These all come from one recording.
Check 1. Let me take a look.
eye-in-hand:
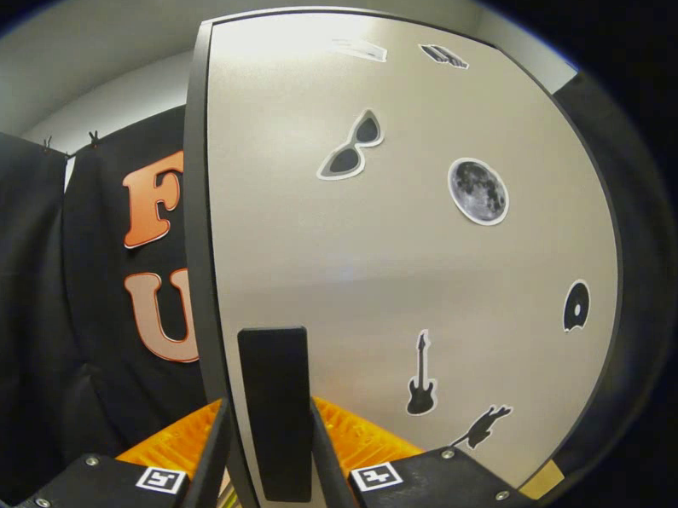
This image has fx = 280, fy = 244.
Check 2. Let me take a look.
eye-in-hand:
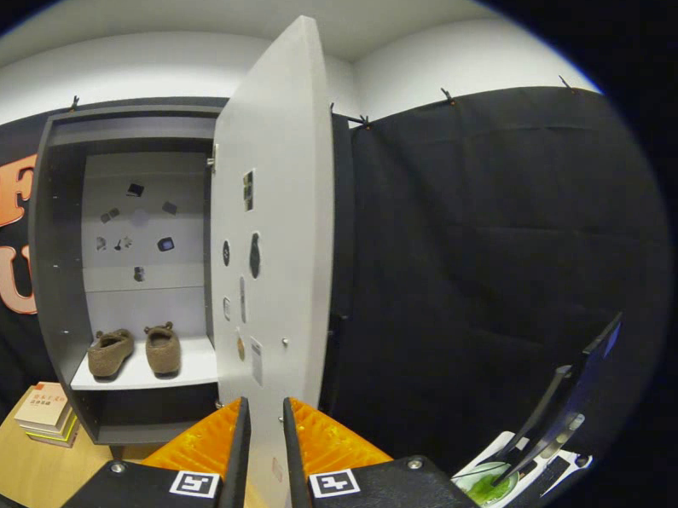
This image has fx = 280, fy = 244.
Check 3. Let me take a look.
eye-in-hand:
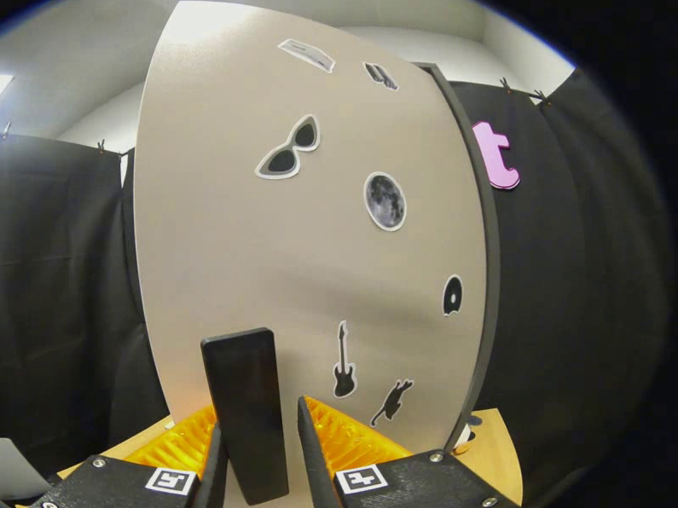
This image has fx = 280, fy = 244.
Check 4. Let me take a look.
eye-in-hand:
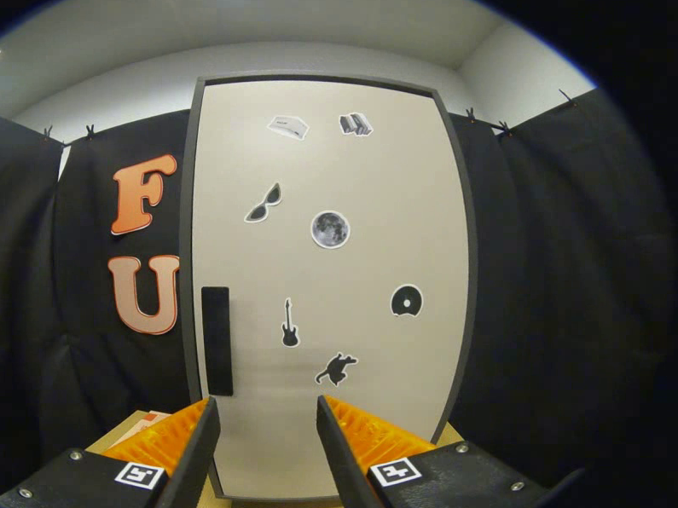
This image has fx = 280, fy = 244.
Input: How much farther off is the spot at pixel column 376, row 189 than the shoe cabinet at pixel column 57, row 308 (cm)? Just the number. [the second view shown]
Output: 82.8
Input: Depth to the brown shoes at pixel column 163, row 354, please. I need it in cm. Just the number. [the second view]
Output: 42.4
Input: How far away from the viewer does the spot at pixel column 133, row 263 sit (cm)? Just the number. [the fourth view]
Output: 72.8
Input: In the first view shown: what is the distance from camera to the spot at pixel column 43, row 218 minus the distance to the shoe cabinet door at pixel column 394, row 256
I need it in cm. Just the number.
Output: 40.4
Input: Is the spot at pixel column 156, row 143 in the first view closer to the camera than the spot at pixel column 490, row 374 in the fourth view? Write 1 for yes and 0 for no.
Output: 1
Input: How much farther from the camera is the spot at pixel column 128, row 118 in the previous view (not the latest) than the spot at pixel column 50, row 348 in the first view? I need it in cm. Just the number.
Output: 78.5
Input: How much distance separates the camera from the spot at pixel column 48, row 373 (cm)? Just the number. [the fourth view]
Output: 47.5
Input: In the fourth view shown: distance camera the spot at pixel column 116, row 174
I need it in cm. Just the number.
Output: 74.4
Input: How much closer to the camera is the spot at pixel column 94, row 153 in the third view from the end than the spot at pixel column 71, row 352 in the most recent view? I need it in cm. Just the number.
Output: 13.8
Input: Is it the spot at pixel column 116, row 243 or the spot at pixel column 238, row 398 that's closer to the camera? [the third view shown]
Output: spot at pixel column 238, row 398
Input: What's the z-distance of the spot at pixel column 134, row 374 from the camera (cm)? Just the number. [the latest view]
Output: 67.9
